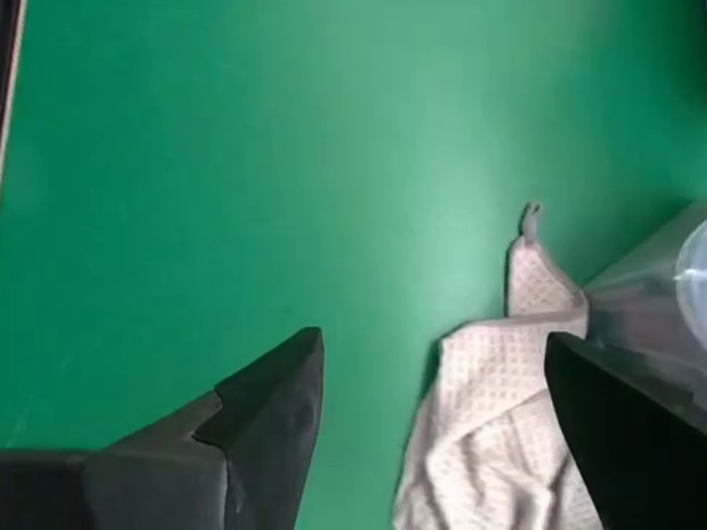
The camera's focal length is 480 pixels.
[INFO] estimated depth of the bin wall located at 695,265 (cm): 18.7
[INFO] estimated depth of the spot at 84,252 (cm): 32.6
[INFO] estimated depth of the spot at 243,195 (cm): 33.4
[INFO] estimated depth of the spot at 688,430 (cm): 5.9
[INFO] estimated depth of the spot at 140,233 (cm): 32.8
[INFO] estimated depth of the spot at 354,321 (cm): 32.5
